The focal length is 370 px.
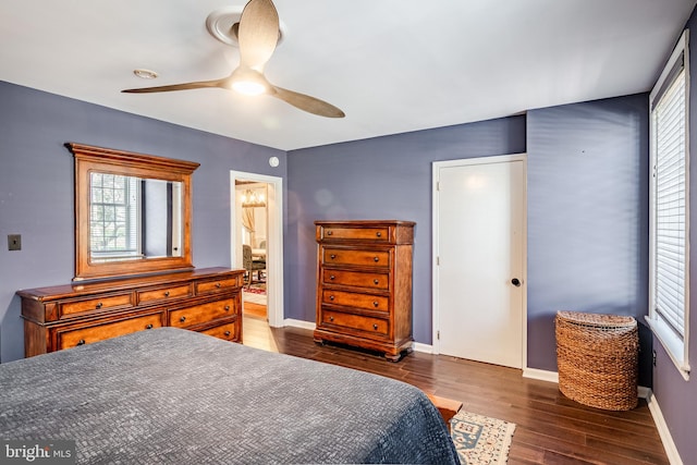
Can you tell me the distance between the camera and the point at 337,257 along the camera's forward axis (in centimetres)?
421

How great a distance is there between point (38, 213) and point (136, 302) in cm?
99

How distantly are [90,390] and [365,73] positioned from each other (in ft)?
7.52

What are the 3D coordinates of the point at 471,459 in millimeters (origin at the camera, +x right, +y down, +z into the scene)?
(715, 1321, 2176)

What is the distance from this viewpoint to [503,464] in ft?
7.00

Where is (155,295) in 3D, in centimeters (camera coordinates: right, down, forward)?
(-162, 53, 313)

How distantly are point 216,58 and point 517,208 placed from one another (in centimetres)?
290

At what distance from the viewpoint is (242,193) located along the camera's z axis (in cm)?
917

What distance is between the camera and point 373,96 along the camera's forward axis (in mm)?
2988

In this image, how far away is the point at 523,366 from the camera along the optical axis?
11.5ft

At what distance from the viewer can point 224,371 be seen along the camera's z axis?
1.56 m

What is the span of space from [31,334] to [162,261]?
1194 millimetres

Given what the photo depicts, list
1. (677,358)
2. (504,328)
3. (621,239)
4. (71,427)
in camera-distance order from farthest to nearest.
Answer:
(504,328) > (621,239) > (677,358) > (71,427)

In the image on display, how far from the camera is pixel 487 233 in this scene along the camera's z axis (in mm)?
3764

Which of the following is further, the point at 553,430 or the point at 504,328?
the point at 504,328

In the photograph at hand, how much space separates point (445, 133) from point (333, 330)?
2480 mm

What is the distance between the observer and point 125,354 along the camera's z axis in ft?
5.85

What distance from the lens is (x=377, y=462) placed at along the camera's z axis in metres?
1.05

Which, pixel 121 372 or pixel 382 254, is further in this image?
pixel 382 254

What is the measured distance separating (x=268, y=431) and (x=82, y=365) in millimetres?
1085

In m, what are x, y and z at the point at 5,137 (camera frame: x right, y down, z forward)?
(-2.48, -0.69, 2.70)

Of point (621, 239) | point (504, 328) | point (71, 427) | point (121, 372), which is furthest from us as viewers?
point (504, 328)
